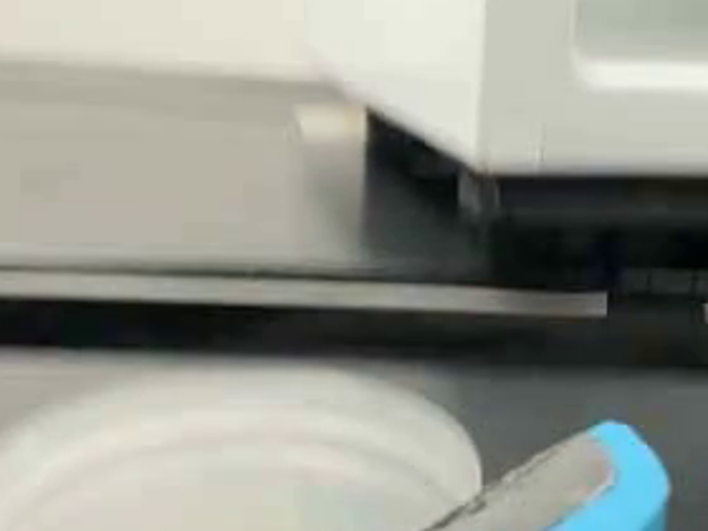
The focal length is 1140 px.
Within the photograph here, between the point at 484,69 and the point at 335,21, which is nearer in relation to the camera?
the point at 484,69

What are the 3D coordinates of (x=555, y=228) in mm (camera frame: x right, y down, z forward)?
(74, -14, 415)

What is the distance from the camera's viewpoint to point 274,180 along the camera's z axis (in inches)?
21.65

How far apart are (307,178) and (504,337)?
0.175 m

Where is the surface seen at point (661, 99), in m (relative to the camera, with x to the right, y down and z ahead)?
(0.105, -0.057, 0.386)

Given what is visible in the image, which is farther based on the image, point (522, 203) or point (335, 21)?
point (335, 21)

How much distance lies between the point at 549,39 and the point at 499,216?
6.2cm

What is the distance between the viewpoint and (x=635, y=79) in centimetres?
38.9

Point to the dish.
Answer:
(216, 499)

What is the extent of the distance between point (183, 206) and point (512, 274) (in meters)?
0.153

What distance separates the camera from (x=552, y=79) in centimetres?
38.4

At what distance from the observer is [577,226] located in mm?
401

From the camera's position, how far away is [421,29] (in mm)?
442

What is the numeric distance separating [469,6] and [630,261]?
0.366 feet

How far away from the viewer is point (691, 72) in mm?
399

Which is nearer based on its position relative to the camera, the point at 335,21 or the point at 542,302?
the point at 542,302

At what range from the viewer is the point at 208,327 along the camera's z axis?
416 millimetres

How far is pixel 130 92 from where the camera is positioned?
0.773 metres
